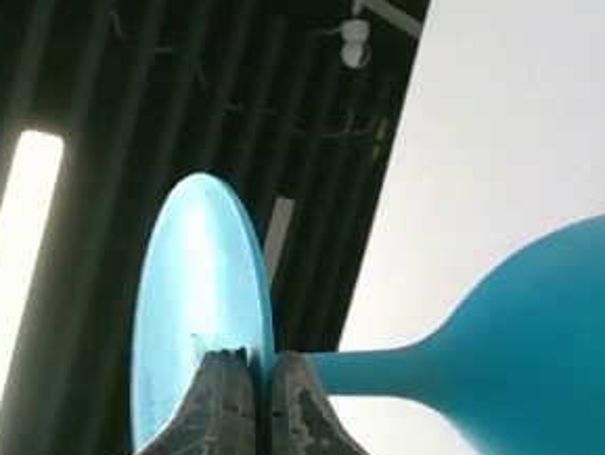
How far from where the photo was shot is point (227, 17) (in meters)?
2.315

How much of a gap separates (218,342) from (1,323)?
6.517ft

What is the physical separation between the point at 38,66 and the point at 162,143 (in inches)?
16.60

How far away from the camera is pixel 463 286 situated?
0.848 metres

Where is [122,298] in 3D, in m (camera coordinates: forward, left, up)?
(2.283, 0.455, -0.180)

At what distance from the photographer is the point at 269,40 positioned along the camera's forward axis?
244.3 cm

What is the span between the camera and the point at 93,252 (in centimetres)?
217.0

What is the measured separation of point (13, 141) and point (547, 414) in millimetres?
1878

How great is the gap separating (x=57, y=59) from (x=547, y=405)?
76.19 inches

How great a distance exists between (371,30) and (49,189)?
3.585 feet

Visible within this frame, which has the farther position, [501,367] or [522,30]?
[522,30]

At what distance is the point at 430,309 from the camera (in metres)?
0.868

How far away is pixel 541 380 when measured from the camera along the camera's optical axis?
6.44 inches

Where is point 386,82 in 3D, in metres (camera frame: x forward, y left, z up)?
(2.893, -0.265, 0.458)

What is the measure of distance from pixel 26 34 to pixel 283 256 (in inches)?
44.25

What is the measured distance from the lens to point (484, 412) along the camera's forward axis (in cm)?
16.6

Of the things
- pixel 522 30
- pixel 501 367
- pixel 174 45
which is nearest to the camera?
pixel 501 367

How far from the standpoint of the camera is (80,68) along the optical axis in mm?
1994

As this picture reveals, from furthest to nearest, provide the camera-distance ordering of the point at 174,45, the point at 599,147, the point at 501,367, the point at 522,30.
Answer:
the point at 174,45
the point at 522,30
the point at 599,147
the point at 501,367

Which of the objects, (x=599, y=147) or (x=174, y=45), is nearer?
(x=599, y=147)

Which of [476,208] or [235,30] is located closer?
[476,208]

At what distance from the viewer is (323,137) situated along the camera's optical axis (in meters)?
2.723

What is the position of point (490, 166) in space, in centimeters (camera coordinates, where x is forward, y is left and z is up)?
(84.5, -17.5, 5.6)
